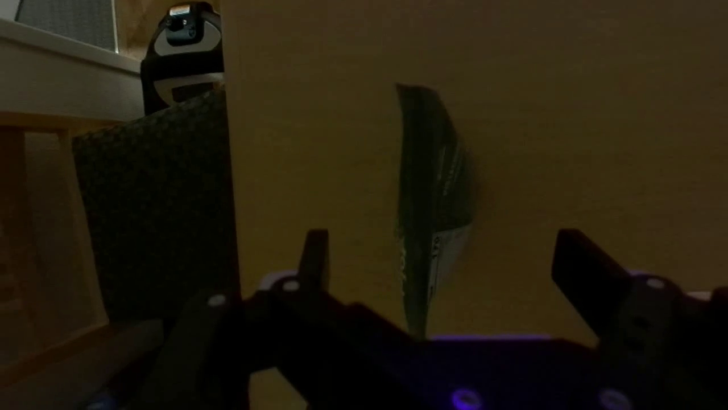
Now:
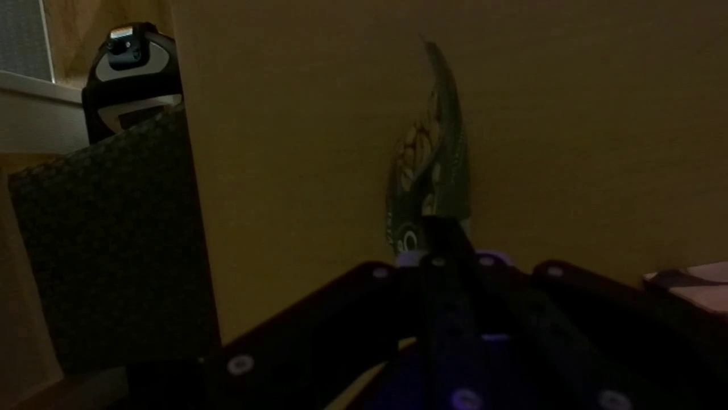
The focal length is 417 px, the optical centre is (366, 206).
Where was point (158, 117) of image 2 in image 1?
[206, 95]
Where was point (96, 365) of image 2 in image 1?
[136, 316]
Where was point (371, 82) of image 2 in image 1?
[395, 85]
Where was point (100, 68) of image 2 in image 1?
[159, 42]
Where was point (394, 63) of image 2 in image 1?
[419, 69]
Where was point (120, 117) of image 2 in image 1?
[173, 90]
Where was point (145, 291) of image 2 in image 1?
[183, 255]
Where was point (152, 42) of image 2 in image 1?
[207, 21]
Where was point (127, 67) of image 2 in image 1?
[183, 43]
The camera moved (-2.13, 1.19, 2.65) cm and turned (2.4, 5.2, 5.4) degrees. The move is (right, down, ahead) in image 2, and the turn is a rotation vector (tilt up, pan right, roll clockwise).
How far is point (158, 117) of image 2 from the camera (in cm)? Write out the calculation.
Same point in image 1: (206, 95)
Lens distortion: small
Corrected for the turn = (206, 95) rotated by (-2.4, -5.2, -5.4) degrees = (153, 127)
Shift in y = 127 - 117 = 10 px
Pixels from centre = 127 - 206 = -79 px
Depth = (focal length · move down - pixels from centre · move ahead) / shift = (417 · 1.19 - (-79) · 2.65) / 10 = (496.23 - (-209.35)) / 10 = 705.58 / 10 = 70.6 cm
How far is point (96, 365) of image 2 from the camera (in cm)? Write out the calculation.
Same point in image 1: (136, 316)
Lens distortion: small
Corrected for the turn = (136, 316) rotated by (-2.4, -5.2, -5.4) degrees = (94, 366)
Shift in x = 94 - 96 = -2 px, too small to triangulate
Depth by eye ≈ 75.7 cm
